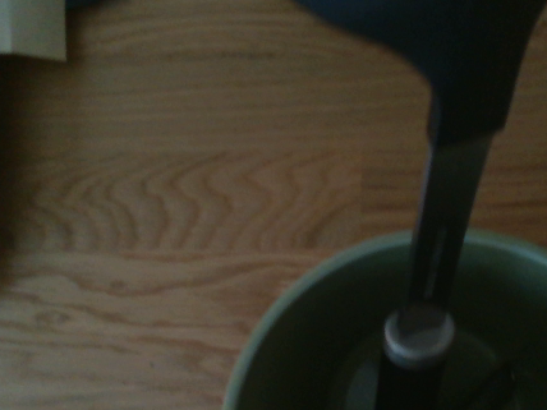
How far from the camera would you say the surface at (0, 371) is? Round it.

It's roughly 39 cm from the lens.

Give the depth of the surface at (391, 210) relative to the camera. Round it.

Around 37 cm.

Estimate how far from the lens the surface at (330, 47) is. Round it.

The camera is 39 cm from the surface at (330, 47).

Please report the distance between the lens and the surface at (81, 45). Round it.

It's 41 cm away.

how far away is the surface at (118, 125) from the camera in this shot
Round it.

It's 40 cm away.

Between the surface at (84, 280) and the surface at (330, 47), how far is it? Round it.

~17 cm

